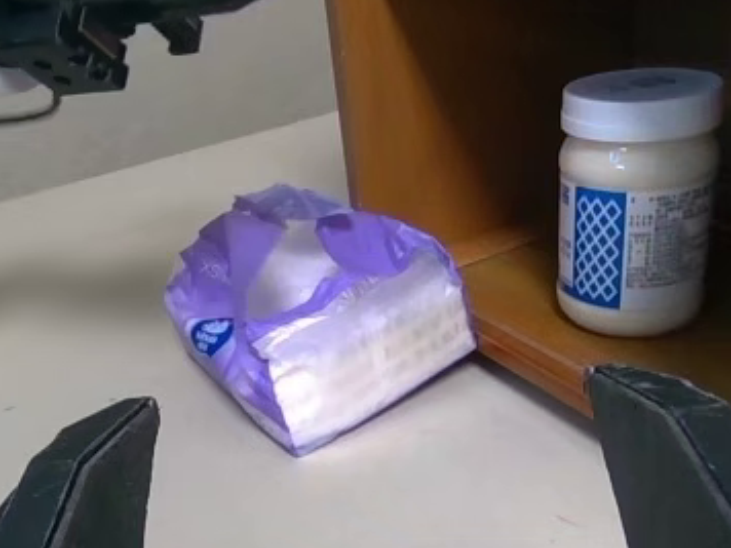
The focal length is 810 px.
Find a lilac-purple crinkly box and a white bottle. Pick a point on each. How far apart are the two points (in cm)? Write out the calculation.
Lilac-purple crinkly box: pixel (319, 308), depth ≈ 27.9 cm
White bottle: pixel (639, 157), depth ≈ 25.6 cm
Gap across the image ≈ 11.2 cm
Depth gap = 27.9 - 25.6 = 2.3 cm
Straight-line distance = √(gap across the image² + depth gap²) = √(11.2² + 2.3²) = 11.4 cm
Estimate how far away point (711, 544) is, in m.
0.073
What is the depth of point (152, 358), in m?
0.358
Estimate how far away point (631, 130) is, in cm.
25.6
